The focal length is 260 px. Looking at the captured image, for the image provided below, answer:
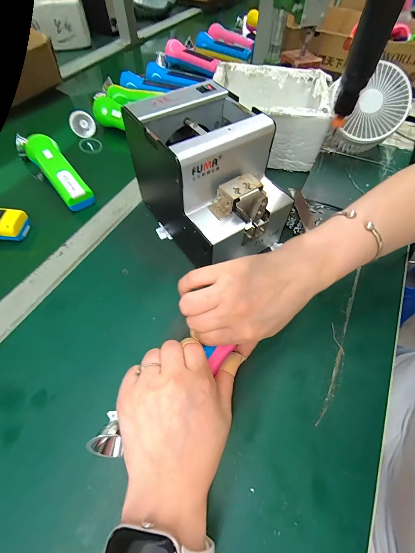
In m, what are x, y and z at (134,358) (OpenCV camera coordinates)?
(-0.081, 0.091, 0.285)

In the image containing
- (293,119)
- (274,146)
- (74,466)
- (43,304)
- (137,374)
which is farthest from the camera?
(274,146)

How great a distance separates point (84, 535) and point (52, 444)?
0.08 meters

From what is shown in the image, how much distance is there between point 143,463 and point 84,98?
949mm

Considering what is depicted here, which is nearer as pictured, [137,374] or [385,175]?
[137,374]

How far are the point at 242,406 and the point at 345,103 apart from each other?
399mm

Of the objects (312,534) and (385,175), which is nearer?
(312,534)

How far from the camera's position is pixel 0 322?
292mm

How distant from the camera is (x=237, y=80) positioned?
1.558ft

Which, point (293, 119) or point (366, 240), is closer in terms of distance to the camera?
point (366, 240)

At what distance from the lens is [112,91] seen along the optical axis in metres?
0.51

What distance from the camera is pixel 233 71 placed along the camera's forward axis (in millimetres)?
464

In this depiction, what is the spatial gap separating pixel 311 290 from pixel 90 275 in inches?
10.51

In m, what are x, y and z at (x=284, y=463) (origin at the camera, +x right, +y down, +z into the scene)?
(0.071, 0.172, 0.236)

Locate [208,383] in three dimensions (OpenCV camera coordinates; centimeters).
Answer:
(0.1, 8.1, 19.3)

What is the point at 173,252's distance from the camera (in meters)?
0.35

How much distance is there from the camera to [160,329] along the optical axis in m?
0.30

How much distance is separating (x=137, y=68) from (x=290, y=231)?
2.500ft

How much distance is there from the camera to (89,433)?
0.799 ft

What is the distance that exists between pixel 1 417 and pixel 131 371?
14.3 cm

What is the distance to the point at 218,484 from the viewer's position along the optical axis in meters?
0.23

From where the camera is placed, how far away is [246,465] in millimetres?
235

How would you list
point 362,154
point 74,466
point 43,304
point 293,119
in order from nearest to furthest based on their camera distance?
point 74,466 < point 43,304 < point 293,119 < point 362,154
